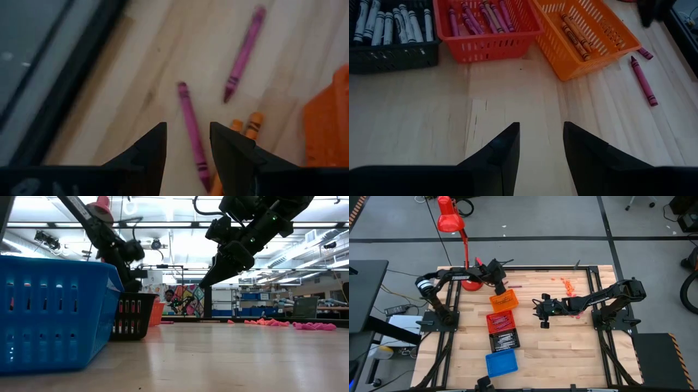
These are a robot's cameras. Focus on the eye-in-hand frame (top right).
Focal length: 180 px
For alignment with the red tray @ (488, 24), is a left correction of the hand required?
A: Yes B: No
A
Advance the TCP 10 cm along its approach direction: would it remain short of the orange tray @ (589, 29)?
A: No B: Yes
B
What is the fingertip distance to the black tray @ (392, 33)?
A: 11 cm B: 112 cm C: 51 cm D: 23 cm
D
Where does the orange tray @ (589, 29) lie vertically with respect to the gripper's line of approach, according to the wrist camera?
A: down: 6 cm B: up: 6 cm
B
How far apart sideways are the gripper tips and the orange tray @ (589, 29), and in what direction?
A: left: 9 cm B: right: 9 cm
B
